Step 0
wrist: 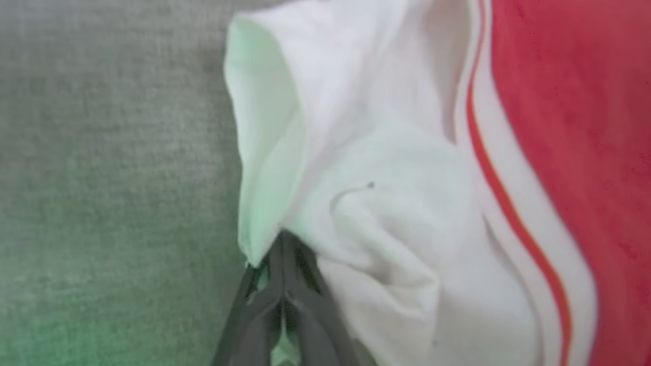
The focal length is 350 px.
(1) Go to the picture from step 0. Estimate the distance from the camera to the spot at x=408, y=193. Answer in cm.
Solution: 10.5 cm
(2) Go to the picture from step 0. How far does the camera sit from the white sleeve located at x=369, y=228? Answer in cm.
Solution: 10.2 cm
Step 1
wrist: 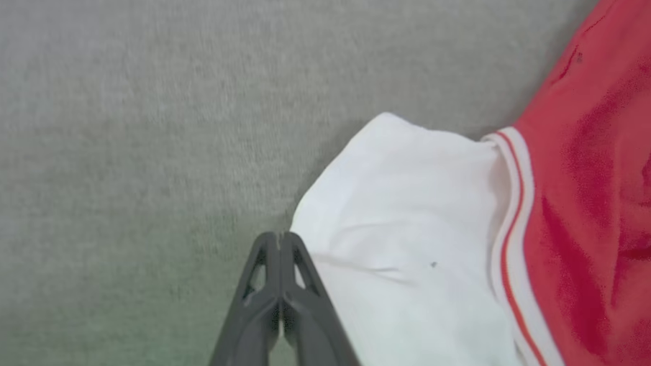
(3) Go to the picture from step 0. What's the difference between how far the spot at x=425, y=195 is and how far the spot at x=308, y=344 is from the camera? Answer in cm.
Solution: 3.8 cm
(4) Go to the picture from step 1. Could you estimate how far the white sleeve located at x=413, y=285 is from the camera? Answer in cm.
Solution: 14.2 cm
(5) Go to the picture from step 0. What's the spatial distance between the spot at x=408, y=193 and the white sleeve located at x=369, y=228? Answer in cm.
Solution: 1.5 cm
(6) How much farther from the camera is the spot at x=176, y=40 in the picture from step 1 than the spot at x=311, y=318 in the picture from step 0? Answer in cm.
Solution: 10.0 cm
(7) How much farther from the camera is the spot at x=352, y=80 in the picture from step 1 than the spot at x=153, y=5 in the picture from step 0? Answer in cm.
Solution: 9.7 cm
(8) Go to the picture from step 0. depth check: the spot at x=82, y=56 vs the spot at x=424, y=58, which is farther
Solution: The spot at x=424, y=58
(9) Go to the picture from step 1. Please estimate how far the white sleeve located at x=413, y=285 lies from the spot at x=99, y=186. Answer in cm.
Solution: 13.4 cm
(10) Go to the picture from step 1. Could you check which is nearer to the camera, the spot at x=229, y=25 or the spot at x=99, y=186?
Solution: The spot at x=99, y=186
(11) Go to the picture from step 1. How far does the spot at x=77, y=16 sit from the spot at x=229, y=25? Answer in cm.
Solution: 7.8 cm
